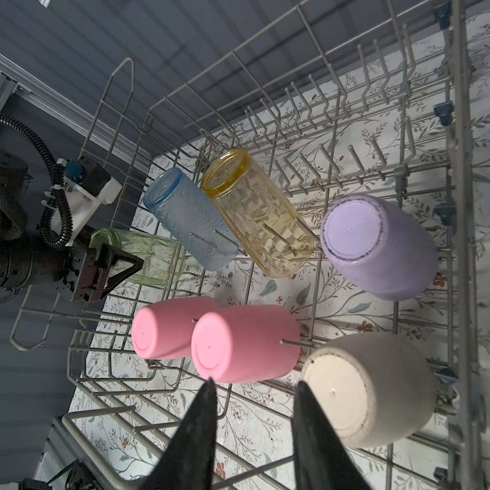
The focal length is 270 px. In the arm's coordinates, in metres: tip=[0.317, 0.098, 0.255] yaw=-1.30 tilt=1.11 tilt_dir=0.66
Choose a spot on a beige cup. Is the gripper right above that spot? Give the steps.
Beige cup: pixel (368, 375)
Spot straight below the gripper: (258, 396)
Offset right in the image ≈ 0.009 m
Offset up in the image ≈ 0.013 m
Image right, in the arm's axes = (cos(yaw), sin(yaw)) = (cos(-1.30), sin(-1.30)) = (0.267, -0.964)
Image up, in the arm's axes = (-sin(yaw), cos(yaw)) = (0.964, 0.267)
Move = offset right · image right + offset up · image up = 0.009 · (0.267, -0.964) + 0.013 · (0.964, 0.267) = (0.015, -0.005) m
Goal = tip + move = (0.317, 0.098) + (0.015, -0.005) = (0.332, 0.093) m
Length of the move = √(0.015² + (-0.005)²) = 0.016 m
Lined up (within 0.02 m)? 0.016 < 0.02, so yes
